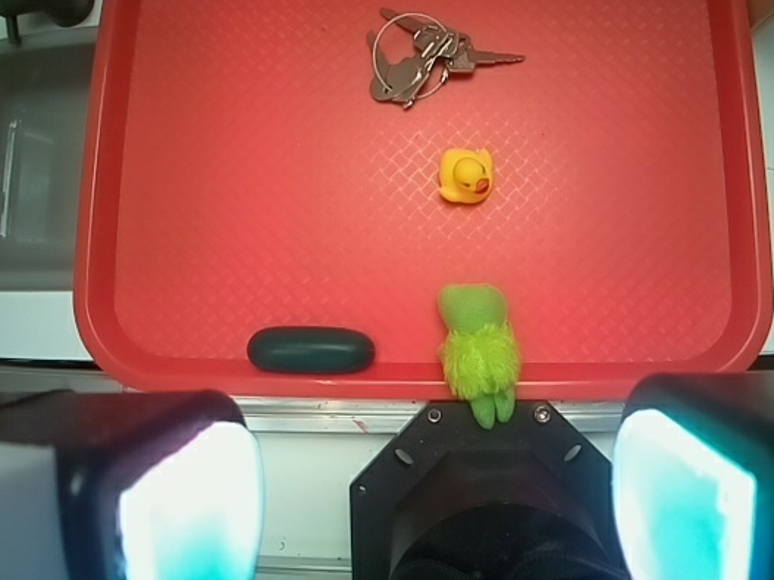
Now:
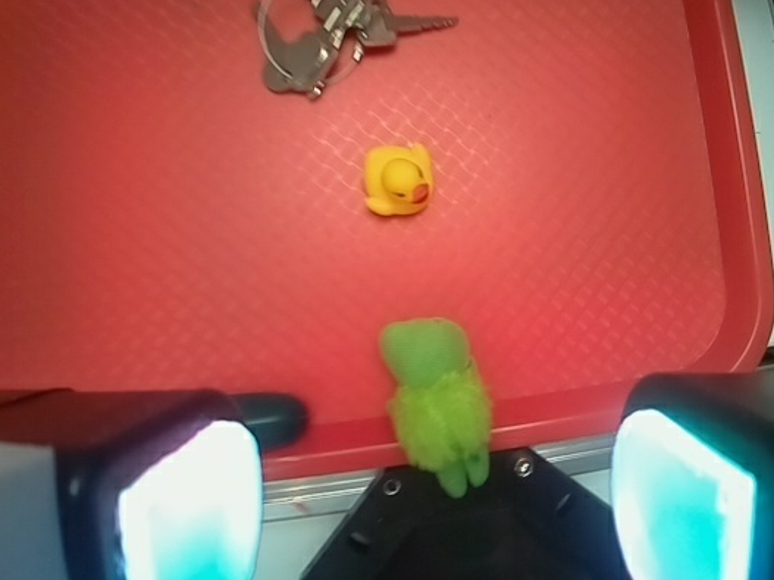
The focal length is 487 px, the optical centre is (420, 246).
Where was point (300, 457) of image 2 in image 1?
[365, 382]
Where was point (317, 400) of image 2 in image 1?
[383, 340]
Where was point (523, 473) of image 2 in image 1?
[542, 419]
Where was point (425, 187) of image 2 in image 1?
[486, 181]
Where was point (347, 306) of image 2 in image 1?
[414, 270]
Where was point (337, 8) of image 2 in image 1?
[432, 41]
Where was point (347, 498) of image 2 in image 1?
[397, 422]
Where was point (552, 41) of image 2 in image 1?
[600, 80]
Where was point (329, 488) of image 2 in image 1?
[384, 412]
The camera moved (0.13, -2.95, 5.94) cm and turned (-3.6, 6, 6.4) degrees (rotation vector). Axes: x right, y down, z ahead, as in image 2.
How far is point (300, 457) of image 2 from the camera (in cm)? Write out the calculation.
In image 1: (365, 382)
Lens distortion: small
Corrected for the turn = (365, 382) rotated by (3.6, -6, -6.4) degrees = (328, 360)
Shift in y = 360 - 457 = -97 px
Pixels from centre = 360 - 246 = 114 px
Depth = (focal length × move down - pixels from centre × move ahead) / shift = (487 × (-2.95) - 114 × 5.94) / (-97) = (-1436.65 - 677.16) / (-97) = -2113.81 / (-97) = 21.8 cm
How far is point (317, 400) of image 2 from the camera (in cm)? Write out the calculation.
In image 1: (383, 340)
Lens distortion: small
Corrected for the turn = (383, 340) rotated by (3.6, -6, -6.4) degrees = (341, 316)
Shift in y = 316 - 400 = -84 px
Pixels from centre = 316 - 246 = 70 px
Depth = (focal length × move down - pixels from centre × move ahead) / shift = (487 × (-2.95) - 70 × 5.94) / (-84) = (-1436.65 - 415.8) / (-84) = -1852.45 / (-84) = 22.1 cm
